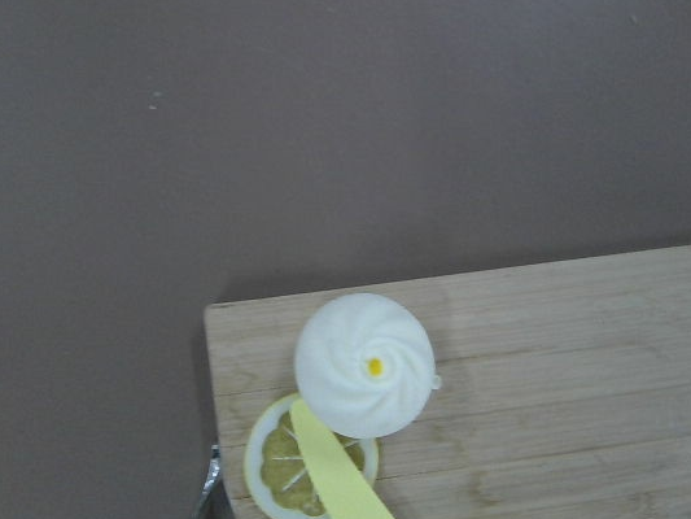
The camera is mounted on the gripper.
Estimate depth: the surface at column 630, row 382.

about 28.1 cm

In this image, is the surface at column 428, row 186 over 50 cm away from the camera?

no

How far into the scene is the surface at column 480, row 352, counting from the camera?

about 27.8 cm

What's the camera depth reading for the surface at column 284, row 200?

about 29.5 cm

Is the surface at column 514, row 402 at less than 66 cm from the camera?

yes

